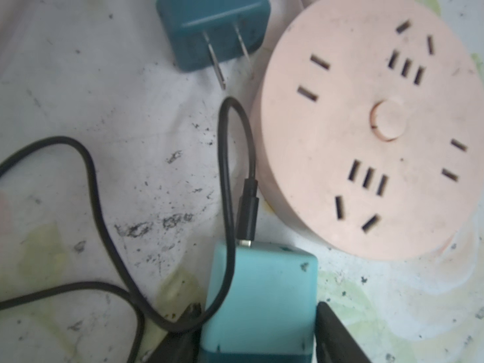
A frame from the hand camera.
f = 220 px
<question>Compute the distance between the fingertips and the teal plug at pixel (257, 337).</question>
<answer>about 2.0 cm</answer>
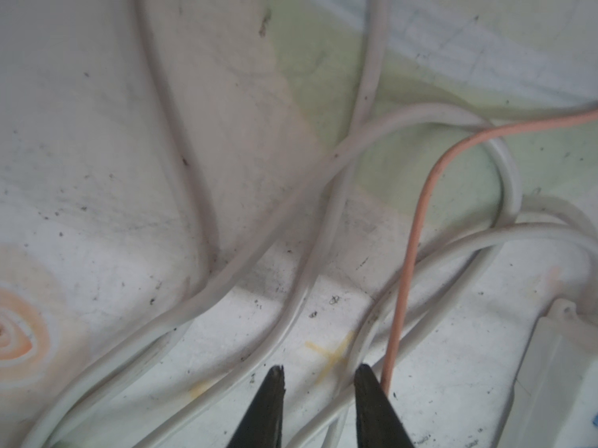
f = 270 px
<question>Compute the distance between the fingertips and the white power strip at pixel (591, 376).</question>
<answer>about 12.4 cm</answer>
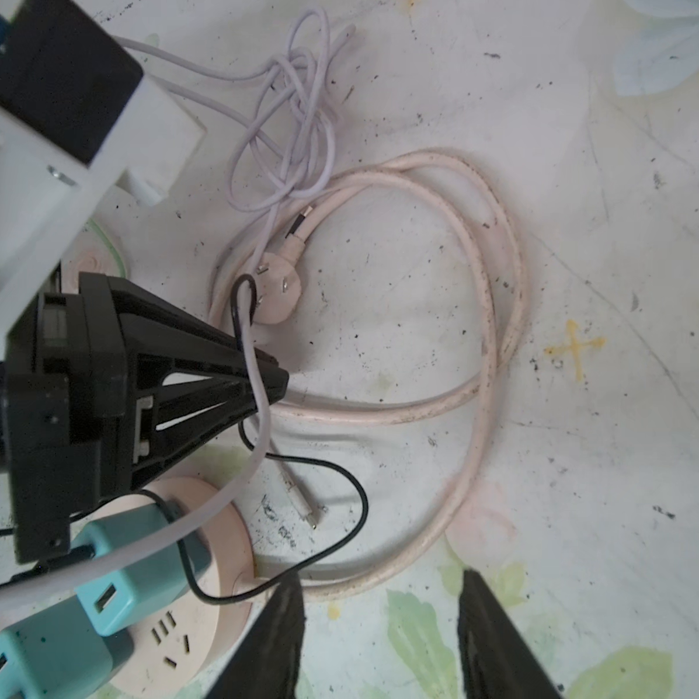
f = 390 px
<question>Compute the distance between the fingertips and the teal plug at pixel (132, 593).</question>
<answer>about 12.2 cm</answer>
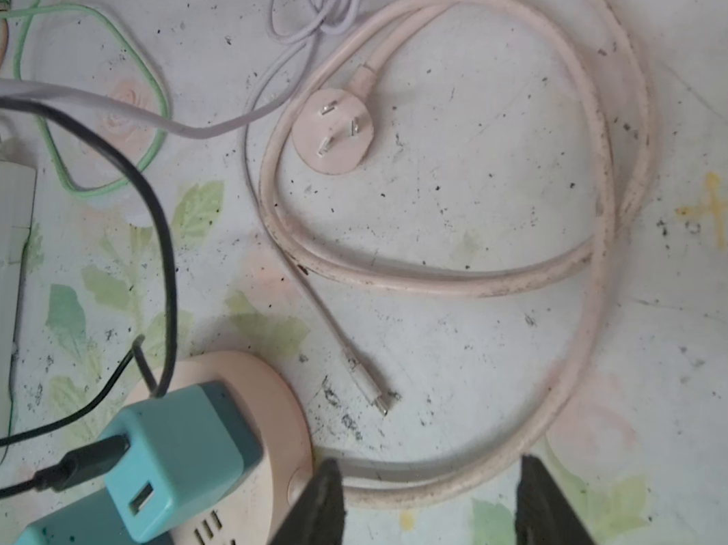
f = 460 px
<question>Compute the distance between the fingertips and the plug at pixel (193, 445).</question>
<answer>about 12.0 cm</answer>
